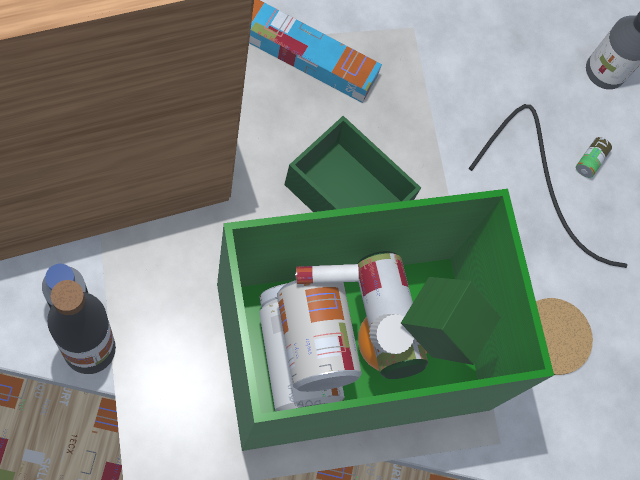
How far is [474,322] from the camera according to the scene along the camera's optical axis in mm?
988

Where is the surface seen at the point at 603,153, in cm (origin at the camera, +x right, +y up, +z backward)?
(37.0, 11.3, -128.8)

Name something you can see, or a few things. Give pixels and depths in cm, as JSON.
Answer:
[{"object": "bin", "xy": [347, 172], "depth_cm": 125.6}]

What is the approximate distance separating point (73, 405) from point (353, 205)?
2.635 ft

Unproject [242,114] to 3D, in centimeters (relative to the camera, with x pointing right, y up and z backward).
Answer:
(-9.9, 16.1, -126.6)

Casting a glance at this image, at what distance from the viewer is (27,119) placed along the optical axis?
34.08 inches

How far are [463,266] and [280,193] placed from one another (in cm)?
24.5

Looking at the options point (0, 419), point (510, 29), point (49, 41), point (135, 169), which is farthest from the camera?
point (0, 419)

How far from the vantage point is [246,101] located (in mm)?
1273

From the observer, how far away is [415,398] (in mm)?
959

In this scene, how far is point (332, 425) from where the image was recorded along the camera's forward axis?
1.049m

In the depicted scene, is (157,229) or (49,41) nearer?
(49,41)

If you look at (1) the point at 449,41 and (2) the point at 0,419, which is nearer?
(1) the point at 449,41

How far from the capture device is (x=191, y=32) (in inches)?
32.18

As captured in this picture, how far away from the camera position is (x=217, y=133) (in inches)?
40.36

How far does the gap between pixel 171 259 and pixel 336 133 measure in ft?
0.845

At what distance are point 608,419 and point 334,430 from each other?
1.147 ft

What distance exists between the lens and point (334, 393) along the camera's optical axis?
109.0 centimetres
